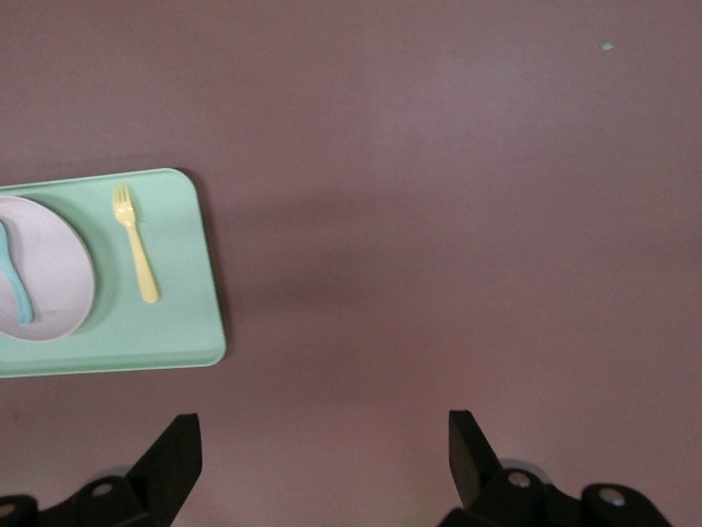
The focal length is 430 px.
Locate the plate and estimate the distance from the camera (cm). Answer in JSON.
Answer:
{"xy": [56, 273], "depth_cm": 56.3}

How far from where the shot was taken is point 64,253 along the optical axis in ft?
1.819

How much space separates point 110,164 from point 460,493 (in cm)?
55.3

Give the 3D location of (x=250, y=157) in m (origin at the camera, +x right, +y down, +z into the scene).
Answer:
(-0.123, -0.129, 0.507)

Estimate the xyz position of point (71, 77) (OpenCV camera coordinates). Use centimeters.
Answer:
(-33.5, -22.3, 50.0)

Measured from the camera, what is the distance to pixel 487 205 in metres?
0.499

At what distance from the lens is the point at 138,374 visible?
60.6cm

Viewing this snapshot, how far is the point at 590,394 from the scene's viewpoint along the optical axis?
21.75 inches

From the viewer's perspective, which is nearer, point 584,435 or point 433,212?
point 433,212

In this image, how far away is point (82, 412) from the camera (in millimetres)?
633

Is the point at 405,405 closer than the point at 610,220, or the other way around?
the point at 610,220

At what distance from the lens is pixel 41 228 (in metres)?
0.546

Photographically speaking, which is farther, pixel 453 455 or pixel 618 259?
pixel 618 259

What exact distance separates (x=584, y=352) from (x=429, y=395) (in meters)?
0.205

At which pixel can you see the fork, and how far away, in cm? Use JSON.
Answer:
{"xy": [137, 258], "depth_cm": 54.9}

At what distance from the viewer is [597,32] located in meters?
0.440

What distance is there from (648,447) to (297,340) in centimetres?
49.4

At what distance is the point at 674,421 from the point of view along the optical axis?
0.552m

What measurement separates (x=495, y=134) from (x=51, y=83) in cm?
52.7
